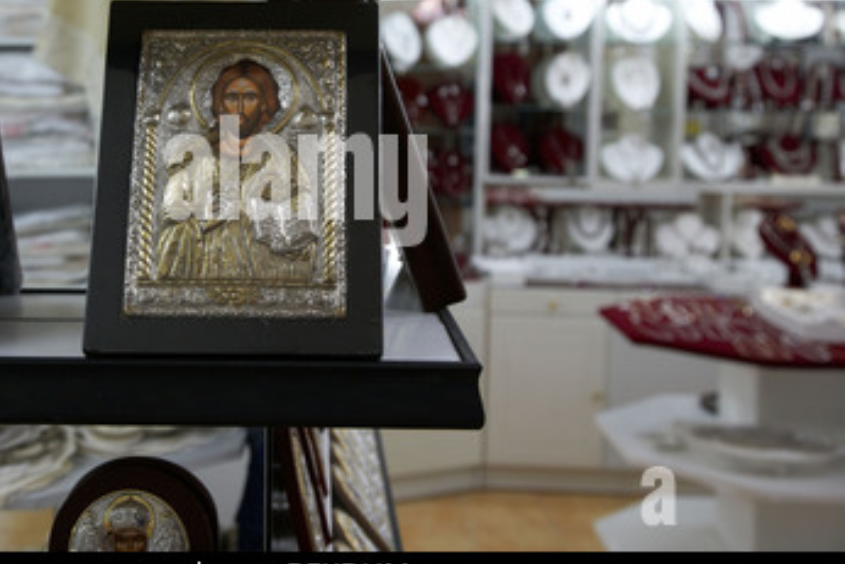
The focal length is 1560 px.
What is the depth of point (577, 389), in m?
4.446
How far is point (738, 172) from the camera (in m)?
4.656
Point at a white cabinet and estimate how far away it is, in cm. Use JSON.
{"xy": [565, 384], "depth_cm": 444.6}
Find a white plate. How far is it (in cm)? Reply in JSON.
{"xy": [760, 448], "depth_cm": 312.7}
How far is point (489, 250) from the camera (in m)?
4.669
